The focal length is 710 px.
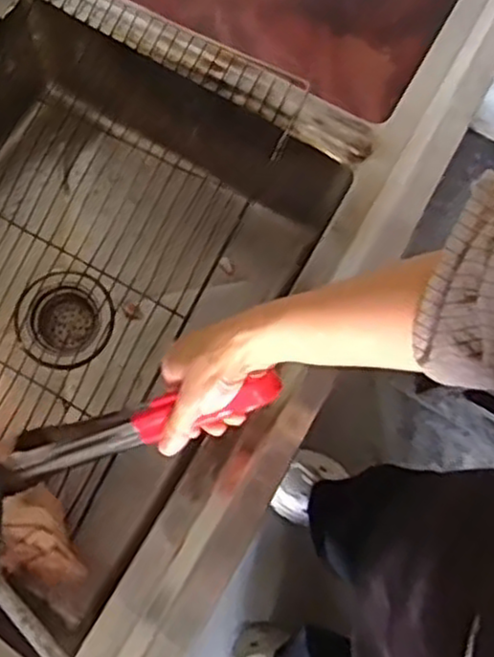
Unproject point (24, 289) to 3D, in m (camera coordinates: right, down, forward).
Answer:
(-0.252, -0.045, 0.779)

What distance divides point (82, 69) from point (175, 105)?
5.24 inches

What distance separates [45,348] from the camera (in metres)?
0.806

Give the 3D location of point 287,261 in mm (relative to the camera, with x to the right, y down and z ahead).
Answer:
(47, -90, 909)

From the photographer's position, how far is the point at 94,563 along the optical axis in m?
0.763

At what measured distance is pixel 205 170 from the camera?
86.1 centimetres

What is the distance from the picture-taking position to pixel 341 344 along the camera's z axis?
19.04 inches

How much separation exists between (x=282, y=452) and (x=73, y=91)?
0.510m

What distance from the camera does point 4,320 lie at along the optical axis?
0.766m

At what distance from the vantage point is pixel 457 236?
0.414m

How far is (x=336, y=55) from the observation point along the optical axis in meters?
0.818

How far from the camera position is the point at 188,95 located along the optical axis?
0.719 metres

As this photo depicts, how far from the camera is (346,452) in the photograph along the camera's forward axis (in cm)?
140.7

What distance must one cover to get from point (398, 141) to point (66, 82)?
406mm

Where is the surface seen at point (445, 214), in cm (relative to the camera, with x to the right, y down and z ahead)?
(42.7, -26.4, 162.6)
